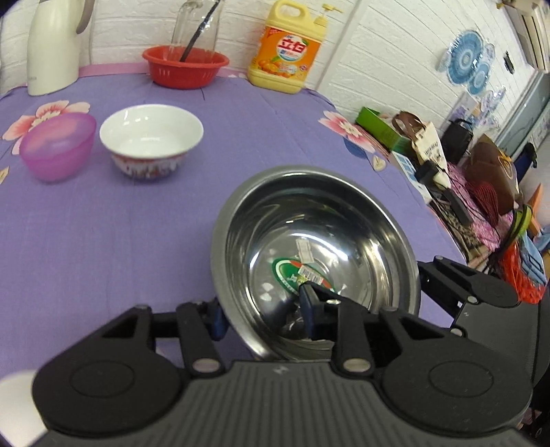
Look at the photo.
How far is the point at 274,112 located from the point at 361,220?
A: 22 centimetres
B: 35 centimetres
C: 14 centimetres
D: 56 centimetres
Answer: B
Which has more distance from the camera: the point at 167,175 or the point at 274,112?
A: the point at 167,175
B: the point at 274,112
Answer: B
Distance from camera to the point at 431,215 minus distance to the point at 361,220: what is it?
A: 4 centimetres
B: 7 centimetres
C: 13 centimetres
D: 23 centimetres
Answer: D
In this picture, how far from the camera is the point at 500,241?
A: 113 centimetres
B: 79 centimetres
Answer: B
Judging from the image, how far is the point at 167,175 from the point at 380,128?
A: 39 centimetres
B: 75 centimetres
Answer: B
